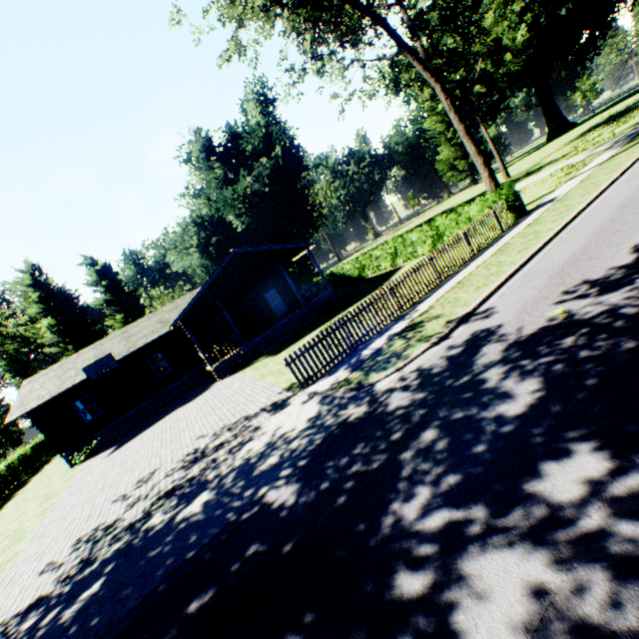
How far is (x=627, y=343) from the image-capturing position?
189 inches

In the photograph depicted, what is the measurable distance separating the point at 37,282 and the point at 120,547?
5497 cm

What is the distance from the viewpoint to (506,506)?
3.57 m

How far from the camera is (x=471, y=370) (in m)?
6.31

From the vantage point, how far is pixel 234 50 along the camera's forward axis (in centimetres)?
1992

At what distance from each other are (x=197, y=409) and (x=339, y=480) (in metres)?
12.9

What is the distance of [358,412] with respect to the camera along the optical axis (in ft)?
23.6

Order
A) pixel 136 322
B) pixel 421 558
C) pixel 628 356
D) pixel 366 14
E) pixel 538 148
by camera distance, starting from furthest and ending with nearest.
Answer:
pixel 538 148, pixel 136 322, pixel 366 14, pixel 628 356, pixel 421 558

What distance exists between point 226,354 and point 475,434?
19.8 m

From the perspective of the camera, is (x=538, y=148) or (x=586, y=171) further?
(x=538, y=148)

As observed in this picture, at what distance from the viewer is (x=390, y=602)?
331 centimetres

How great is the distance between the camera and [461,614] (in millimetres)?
2908

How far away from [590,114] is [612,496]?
11101 centimetres

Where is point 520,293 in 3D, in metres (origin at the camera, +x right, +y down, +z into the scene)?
(5.29, -0.70, 8.40)

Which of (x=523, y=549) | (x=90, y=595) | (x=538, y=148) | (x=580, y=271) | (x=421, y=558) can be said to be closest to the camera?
(x=523, y=549)

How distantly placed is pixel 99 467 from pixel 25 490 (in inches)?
470

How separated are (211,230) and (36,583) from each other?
110 feet

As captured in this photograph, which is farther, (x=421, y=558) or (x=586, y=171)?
(x=586, y=171)

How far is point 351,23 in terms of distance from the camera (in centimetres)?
2138

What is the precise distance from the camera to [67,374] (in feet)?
70.9

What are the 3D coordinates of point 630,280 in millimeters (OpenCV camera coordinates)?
(6073, -770, 6238)

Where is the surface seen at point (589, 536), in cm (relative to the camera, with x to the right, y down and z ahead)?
(247, 199, 292)

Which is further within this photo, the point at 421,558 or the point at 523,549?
the point at 421,558
